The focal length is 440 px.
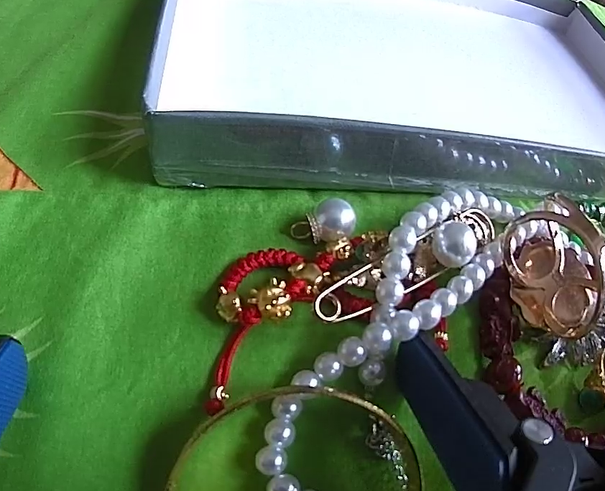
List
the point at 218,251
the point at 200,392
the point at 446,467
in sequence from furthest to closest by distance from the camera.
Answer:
the point at 218,251
the point at 200,392
the point at 446,467

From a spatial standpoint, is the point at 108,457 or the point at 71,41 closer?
the point at 108,457

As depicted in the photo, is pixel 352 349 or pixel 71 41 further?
pixel 71 41

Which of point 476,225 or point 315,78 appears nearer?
point 476,225

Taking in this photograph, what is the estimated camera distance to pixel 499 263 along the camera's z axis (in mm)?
130

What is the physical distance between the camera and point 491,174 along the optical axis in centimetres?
14.8

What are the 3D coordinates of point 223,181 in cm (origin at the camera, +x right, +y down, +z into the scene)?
(-2.5, -2.0, 13.8)

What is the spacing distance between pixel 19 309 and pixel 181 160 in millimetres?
66

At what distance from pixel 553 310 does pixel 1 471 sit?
0.163m

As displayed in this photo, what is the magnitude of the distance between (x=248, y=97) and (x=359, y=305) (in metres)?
0.093

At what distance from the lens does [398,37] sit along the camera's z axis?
8.31 inches

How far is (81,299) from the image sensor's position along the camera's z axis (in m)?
0.113

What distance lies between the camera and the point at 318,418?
10.9 centimetres

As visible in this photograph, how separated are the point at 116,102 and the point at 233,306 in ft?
0.330

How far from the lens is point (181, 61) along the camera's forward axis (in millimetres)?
171

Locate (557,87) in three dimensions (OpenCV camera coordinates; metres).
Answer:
(0.157, -0.088, 0.221)

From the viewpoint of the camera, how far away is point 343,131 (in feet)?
0.408

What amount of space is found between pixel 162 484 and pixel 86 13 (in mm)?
223

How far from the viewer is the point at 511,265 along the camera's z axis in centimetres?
13.1

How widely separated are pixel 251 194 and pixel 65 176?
6.4 centimetres

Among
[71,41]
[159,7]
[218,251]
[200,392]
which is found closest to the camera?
[200,392]

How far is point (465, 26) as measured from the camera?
23.6 cm

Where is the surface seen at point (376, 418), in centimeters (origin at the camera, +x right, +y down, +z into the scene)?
(2.1, 4.5, 11.0)
